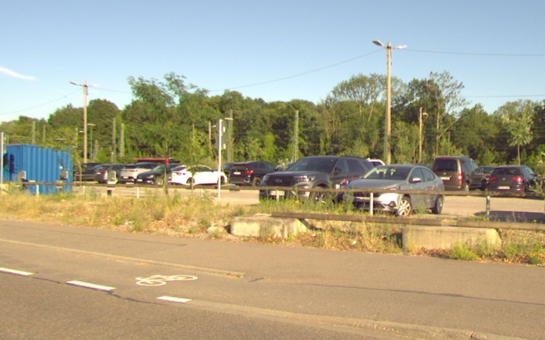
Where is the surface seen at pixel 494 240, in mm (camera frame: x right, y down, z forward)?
(3597, 1127, 8446)

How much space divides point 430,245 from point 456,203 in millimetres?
12495

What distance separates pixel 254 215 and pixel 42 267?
177 inches

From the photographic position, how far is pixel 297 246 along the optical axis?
10565 mm

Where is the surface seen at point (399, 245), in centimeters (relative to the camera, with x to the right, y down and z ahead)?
(233, 134, 974)

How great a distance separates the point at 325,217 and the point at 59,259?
4950 millimetres

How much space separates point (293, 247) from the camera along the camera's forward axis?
1043 cm

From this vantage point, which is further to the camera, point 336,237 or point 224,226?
point 224,226

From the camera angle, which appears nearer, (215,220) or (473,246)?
(473,246)

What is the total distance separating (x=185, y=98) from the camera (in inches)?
687

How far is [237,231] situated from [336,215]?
7.54 ft

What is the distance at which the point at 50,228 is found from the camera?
15.5 metres

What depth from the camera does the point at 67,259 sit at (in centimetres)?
1056

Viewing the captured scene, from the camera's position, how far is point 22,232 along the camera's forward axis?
14.6 meters

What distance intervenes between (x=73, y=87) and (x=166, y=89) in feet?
115

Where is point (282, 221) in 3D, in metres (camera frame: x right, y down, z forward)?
(0.24, 1.03, 11.40)

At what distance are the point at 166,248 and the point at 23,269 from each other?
97.2 inches

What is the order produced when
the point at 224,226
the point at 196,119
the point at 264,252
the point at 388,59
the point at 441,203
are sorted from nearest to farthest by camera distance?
the point at 264,252 < the point at 224,226 < the point at 441,203 < the point at 196,119 < the point at 388,59

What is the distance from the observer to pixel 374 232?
10952mm

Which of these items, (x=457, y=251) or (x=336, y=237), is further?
(x=336, y=237)

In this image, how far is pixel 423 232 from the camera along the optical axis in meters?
9.30

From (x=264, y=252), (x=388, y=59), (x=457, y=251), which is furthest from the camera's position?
(x=388, y=59)

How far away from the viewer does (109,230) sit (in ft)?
47.6
